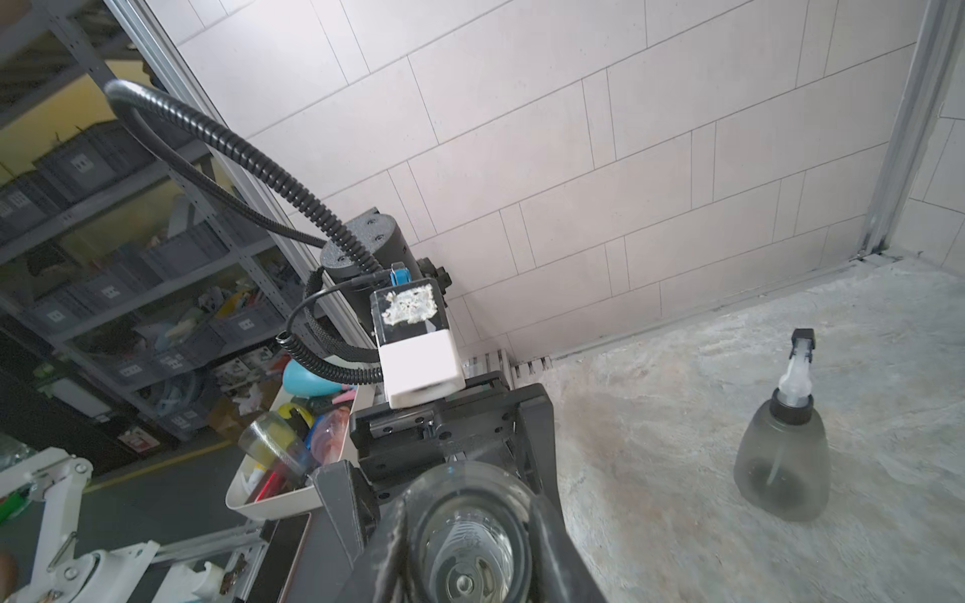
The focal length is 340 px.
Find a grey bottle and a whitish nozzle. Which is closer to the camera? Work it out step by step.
Grey bottle: pixel (782, 468), depth ~ 36.9 cm
Whitish nozzle: pixel (795, 382), depth ~ 33.2 cm
Depths: 33.2 < 36.9
Closer to the camera: whitish nozzle
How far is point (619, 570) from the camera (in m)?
0.420
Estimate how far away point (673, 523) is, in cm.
43.5
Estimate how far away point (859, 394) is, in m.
0.464
